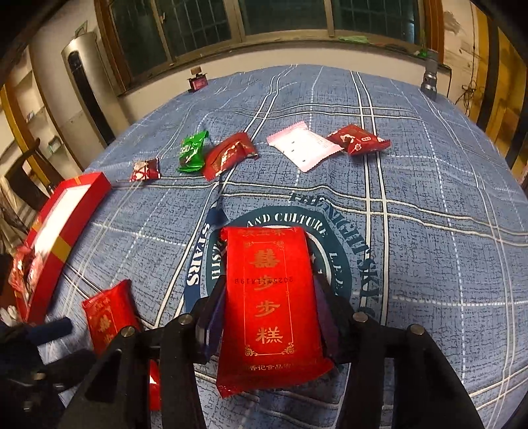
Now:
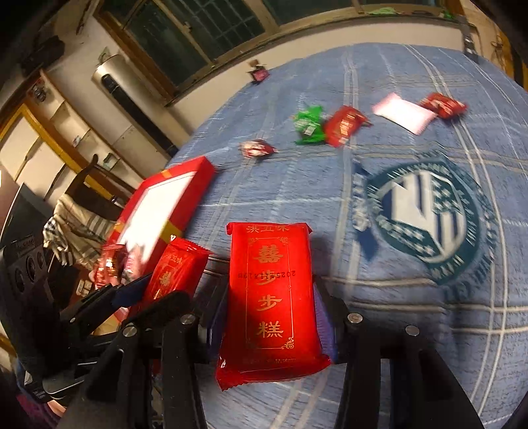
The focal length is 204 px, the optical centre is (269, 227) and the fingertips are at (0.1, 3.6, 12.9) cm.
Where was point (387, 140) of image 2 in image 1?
[267, 178]
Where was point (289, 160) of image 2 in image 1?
[165, 190]
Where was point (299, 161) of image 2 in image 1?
[172, 192]
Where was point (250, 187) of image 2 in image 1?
[126, 213]
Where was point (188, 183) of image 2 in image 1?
[80, 199]
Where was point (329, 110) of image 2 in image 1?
[224, 135]
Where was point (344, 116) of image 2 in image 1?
[229, 146]
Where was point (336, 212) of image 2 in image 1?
[176, 260]
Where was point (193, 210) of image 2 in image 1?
[83, 227]
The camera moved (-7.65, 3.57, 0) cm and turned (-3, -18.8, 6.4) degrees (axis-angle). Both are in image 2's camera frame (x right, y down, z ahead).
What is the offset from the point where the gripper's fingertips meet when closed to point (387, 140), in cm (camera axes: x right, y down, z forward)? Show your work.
Same point in image 1: (267, 178)
Lens distortion: too large to triangulate
Depth by eye ≈ 18.1 cm
Right of the camera ≈ 13.0 cm
Down from the camera ≈ -9.5 cm
Offset = (right, down, depth) − fingertips = (13.0, -9.5, 18.1) − (0.1, 3.6, 12.9) = (12.9, -13.1, 5.2) cm
Would the fingertips close on that exact spot? no
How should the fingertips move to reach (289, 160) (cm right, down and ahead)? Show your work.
Same point in image 1: (165, 190)
Lens distortion: too large to triangulate
Depth by eye ≈ 23.9 cm
Right of the camera ≈ 2.4 cm
Down from the camera ≈ -8.2 cm
Offset = (right, down, depth) − fingertips = (2.4, -8.2, 23.9) − (0.1, 3.6, 12.9) = (2.3, -11.8, 11.0) cm
Would the fingertips close on that exact spot? no
